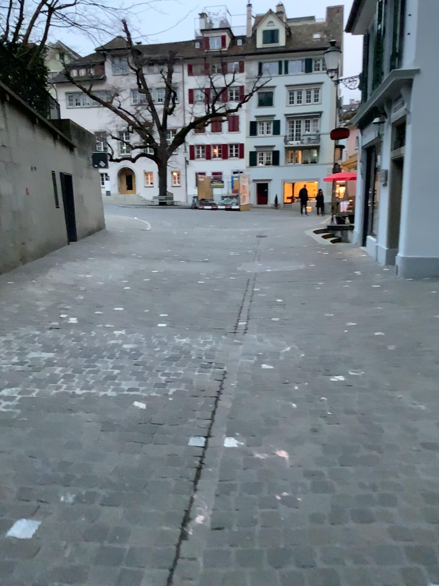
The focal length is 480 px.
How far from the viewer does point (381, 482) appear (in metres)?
2.19

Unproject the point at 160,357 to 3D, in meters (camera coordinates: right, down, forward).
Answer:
(-0.49, 0.59, 4.03)

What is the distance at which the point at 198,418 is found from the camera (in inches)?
116

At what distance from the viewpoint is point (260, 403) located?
3.14 m

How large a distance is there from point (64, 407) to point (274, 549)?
173 centimetres

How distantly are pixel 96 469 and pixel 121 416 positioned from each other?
580 millimetres

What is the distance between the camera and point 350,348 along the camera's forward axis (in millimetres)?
4098

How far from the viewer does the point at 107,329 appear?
4.80m

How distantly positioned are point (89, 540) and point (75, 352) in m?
2.38

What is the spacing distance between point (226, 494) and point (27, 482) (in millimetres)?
936

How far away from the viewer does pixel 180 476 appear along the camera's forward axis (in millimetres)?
2348

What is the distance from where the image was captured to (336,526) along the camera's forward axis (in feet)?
6.35

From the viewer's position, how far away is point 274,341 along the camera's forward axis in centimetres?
442

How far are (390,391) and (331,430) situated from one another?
674 mm

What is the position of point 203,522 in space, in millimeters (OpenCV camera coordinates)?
(-63, 983, 2021)

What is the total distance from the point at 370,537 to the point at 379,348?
92.8 inches

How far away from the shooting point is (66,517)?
6.66ft

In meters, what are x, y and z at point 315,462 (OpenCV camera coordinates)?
(0.48, 0.87, 2.40)
